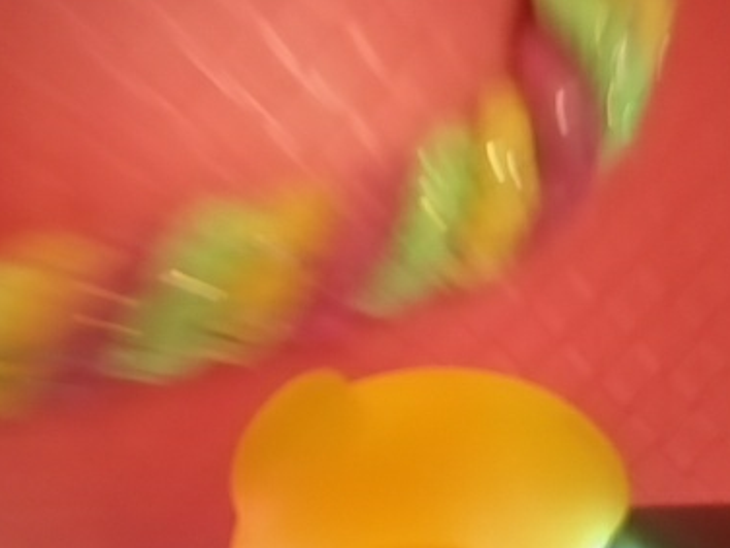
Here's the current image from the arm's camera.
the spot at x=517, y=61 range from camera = 0.093 metres.
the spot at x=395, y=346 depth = 0.097 metres.
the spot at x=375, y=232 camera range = 0.085 metres.
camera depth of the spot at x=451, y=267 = 0.087 metres.
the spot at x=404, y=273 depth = 0.086 metres.
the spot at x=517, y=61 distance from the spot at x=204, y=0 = 0.044 metres.
